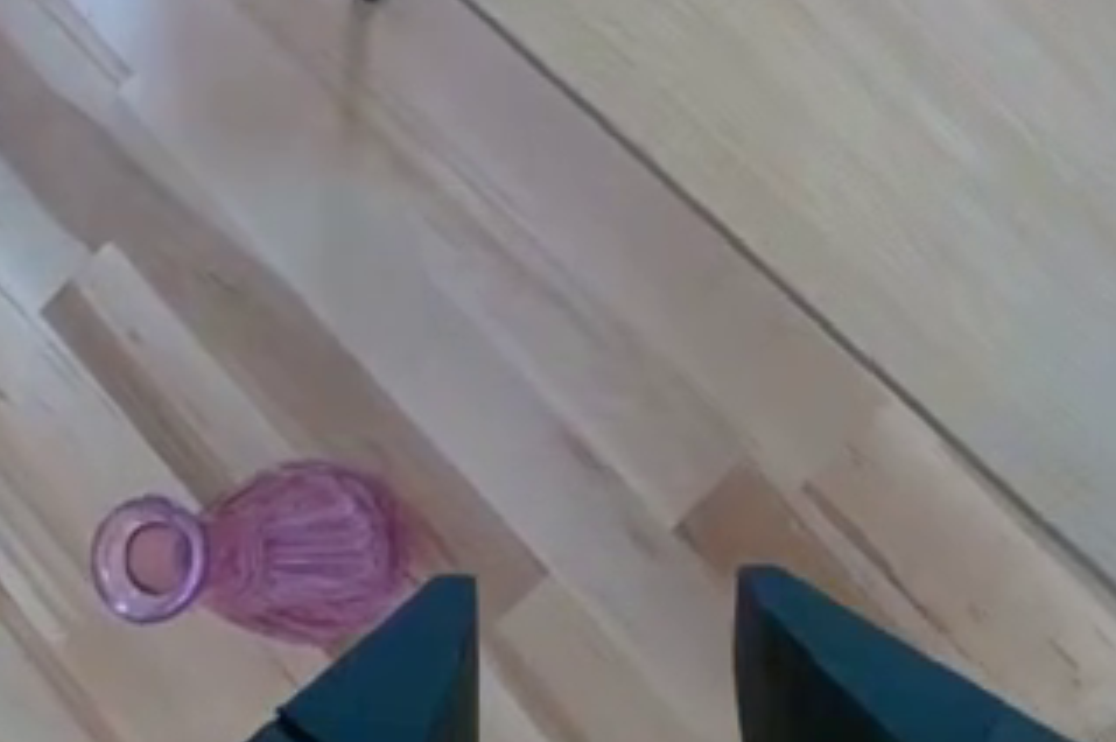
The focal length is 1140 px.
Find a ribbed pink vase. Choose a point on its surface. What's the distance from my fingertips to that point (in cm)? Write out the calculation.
Where the fingertips would meet: pixel (612, 615), depth: about 10.9 cm
Ribbed pink vase: pixel (288, 558), depth: about 36.2 cm
Forward = object depth - fingertip depth = 36.2 - 10.9 = 25.3 cm
Right of the fingertips: about -7.9 cm
Down from the fingertips: about 2.5 cm
Straight-line distance = sqrt(forward^2 + right^2 + down^2) = sqrt(25.3^2 + (-7.9)^2 + 2.5^2) = 26.6 cm
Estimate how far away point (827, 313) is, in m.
0.28
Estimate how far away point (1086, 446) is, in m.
0.26
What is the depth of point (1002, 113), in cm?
27.2
